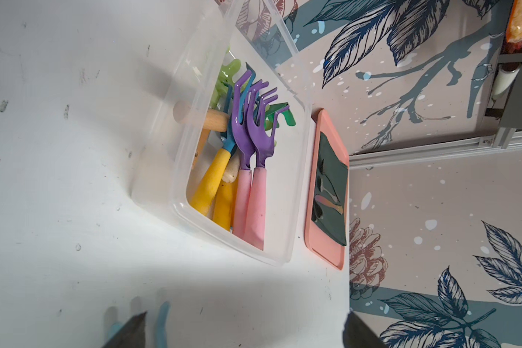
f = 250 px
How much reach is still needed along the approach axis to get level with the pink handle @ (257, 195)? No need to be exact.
21 cm
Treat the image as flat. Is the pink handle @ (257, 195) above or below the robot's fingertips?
above
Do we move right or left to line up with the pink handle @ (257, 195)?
right
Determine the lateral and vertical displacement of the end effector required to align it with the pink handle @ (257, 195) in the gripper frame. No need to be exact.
right: 2 cm and down: 7 cm
